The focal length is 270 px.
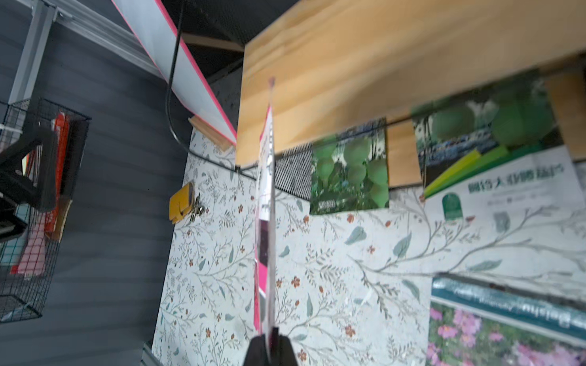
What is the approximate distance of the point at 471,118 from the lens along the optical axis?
0.30 metres

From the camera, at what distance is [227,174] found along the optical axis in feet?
2.01

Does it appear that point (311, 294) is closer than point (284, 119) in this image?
No

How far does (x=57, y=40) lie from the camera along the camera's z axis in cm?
58.3

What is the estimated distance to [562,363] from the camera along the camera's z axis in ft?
0.74

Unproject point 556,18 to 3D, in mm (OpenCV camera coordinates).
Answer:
(129, -75, 147)

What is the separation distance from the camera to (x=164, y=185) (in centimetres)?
75.6

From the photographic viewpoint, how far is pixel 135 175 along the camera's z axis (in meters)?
0.70

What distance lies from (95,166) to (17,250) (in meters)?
0.27

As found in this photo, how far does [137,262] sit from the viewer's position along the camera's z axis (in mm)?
689

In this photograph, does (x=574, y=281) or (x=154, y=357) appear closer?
(x=574, y=281)

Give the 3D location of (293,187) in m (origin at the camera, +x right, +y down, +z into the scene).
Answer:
(-0.003, 0.009, 0.467)

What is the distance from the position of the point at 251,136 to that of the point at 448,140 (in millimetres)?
217

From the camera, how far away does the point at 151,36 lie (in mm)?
495

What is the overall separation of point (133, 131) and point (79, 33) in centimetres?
23.2

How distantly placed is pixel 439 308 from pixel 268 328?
271 millimetres

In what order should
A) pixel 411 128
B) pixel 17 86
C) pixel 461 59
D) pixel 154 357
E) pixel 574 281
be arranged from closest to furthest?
pixel 461 59
pixel 574 281
pixel 411 128
pixel 17 86
pixel 154 357

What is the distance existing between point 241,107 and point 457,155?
0.805 ft

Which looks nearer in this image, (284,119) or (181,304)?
(284,119)

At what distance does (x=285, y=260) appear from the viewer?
0.44 metres

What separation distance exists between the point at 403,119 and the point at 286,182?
8.37 inches

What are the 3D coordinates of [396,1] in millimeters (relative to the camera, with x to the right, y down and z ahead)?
(75, -125, 211)

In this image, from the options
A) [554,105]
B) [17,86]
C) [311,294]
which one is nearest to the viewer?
[554,105]
